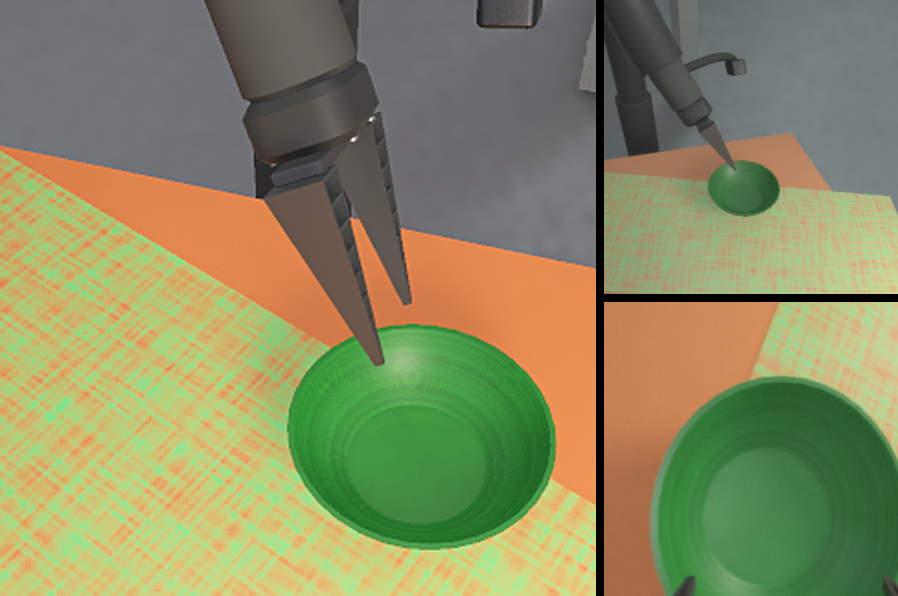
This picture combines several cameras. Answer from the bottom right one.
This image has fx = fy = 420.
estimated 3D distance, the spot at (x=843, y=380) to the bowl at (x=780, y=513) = 0.093 m
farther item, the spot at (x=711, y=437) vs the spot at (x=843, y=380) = The spot at (x=843, y=380)
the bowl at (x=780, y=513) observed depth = 0.226 m
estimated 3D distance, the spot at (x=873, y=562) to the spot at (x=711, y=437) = 0.108 m
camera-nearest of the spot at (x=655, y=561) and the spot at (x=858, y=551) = The spot at (x=655, y=561)
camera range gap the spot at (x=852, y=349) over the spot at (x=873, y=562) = 0.043 m
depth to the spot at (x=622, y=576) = 0.197 m
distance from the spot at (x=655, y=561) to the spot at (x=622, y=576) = 0.040 m
